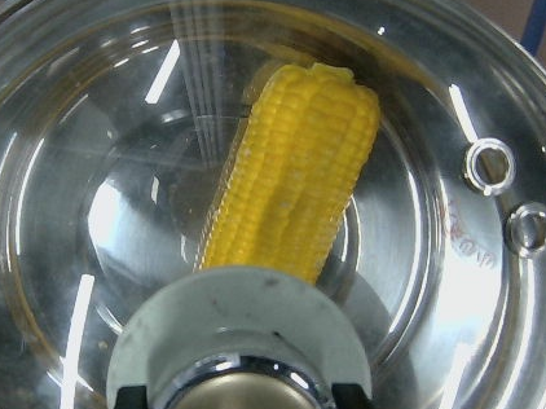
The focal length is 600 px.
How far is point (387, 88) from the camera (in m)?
0.216
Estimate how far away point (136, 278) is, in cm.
29.5
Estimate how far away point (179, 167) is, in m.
0.285
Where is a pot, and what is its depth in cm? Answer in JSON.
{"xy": [45, 180], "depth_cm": 25.8}
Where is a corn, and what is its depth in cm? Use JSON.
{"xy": [302, 152], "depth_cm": 22.1}
